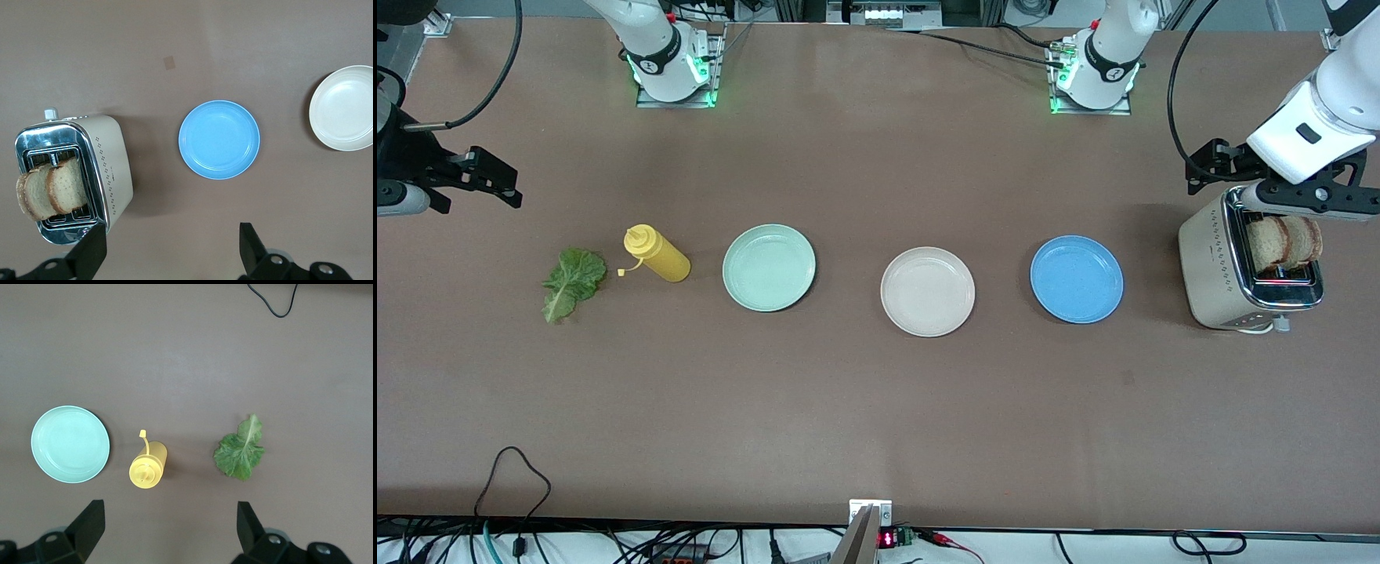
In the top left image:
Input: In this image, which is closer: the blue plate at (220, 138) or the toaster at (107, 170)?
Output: That's the toaster.
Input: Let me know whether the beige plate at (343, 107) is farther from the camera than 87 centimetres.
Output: No.
